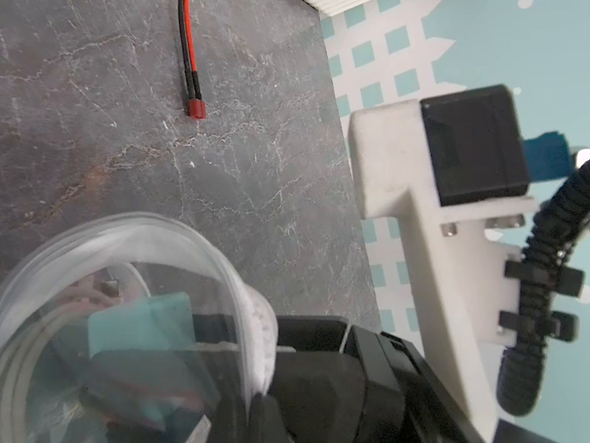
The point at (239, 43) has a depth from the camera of 34.6 centimetres.
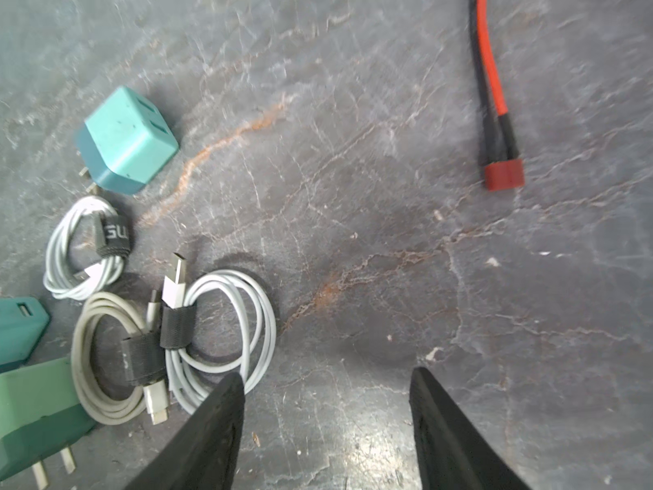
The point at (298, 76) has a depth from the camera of 15.4 centimetres.
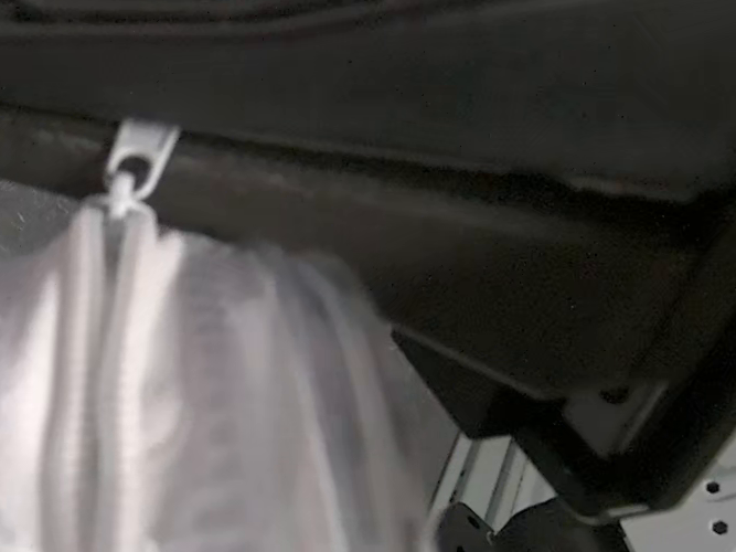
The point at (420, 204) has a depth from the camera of 8.3 centimetres.
